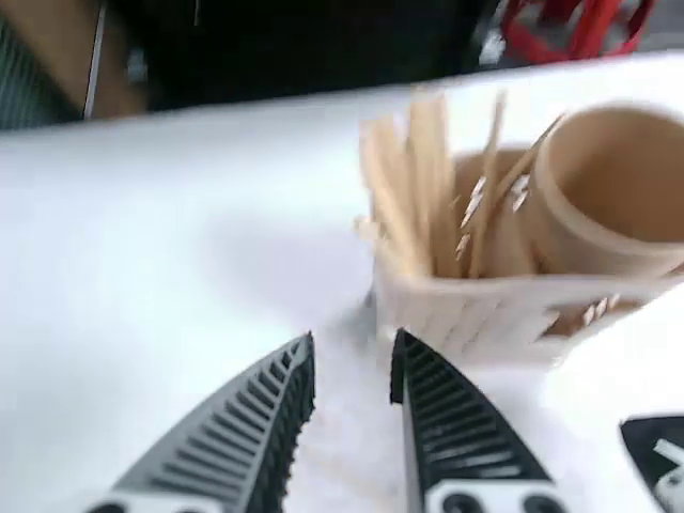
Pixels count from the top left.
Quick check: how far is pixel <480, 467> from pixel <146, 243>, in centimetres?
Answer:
31.9 centimetres.
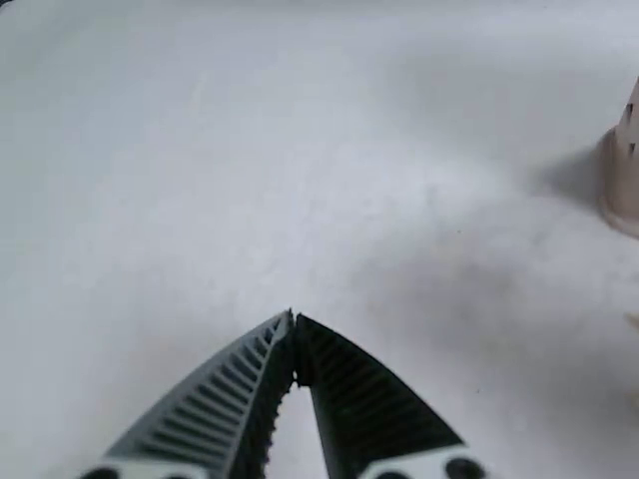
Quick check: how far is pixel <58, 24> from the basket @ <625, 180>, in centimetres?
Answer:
37.5 centimetres.
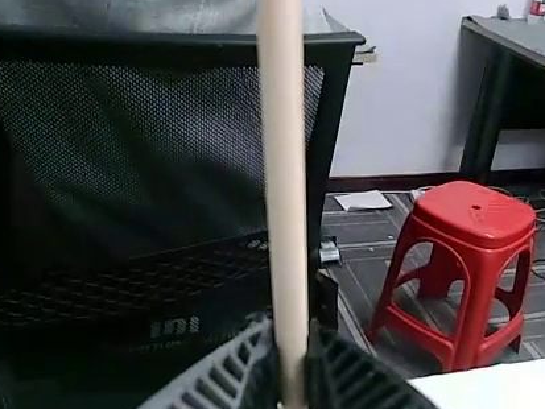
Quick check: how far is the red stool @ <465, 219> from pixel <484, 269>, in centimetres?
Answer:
12.8 centimetres.
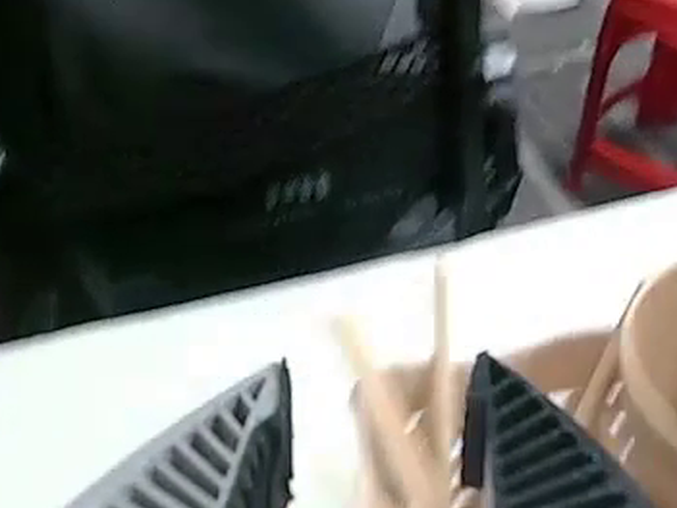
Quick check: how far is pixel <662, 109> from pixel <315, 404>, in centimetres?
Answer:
147.8 centimetres.
